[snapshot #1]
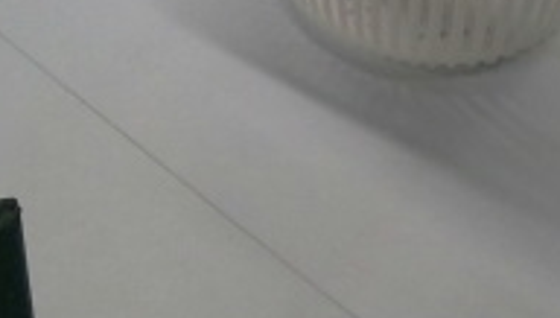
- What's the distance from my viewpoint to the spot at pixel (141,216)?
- The depth is 0.224 m.
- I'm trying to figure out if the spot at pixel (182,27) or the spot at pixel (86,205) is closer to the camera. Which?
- The spot at pixel (86,205), by the look of it.
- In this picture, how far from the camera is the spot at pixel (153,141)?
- Its depth is about 0.240 m.
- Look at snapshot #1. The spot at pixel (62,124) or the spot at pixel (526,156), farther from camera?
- The spot at pixel (62,124) is more distant.
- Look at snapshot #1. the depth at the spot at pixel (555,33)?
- I'd estimate 0.232 m.
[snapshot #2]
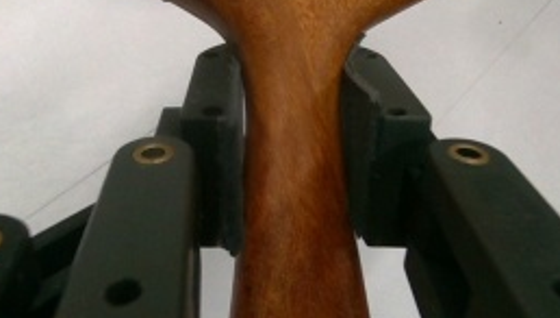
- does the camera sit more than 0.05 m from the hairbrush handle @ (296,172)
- Yep
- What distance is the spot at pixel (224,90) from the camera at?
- 0.086 m or so.
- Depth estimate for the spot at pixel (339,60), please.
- Roughly 0.092 m.
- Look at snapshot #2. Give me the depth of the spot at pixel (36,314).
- Maybe 0.060 m.
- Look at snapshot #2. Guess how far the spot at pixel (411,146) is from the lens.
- The depth is 0.079 m.
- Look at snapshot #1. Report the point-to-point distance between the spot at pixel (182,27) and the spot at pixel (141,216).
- Somewhere around 0.087 m.
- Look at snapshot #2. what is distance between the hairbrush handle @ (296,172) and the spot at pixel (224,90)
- Straight line: 0.020 m.
